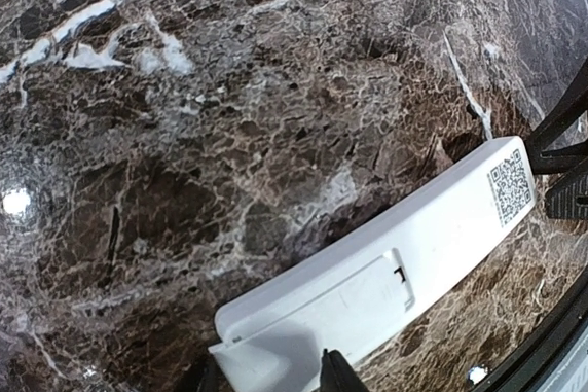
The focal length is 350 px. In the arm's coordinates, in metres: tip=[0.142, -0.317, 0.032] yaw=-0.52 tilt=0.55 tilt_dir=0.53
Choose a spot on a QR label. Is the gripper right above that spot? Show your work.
QR label: pixel (509, 179)
Going straight down, the gripper lands at: (269, 366)
Error right in the picture ≈ 0.108 m
Error up in the picture ≈ 0.054 m
Picture right, in the arm's axes = (cos(yaw), sin(yaw)) = (cos(-0.52), sin(-0.52)) = (0.868, -0.497)
Picture up, in the arm's axes = (-sin(yaw), cos(yaw)) = (0.497, 0.868)
Move = error right · picture right + error up · picture up = 0.108 · (0.868, -0.497) + 0.054 · (0.497, 0.868) = (0.121, -0.007) m
Goal = tip + move = (0.142, -0.317) + (0.121, -0.007) = (0.263, -0.324) m
Distance to move = √(0.121² + (-0.007)²) = 0.121 m
Lined up (within 0.02 m)? 0.121 ≥ 0.02, so no
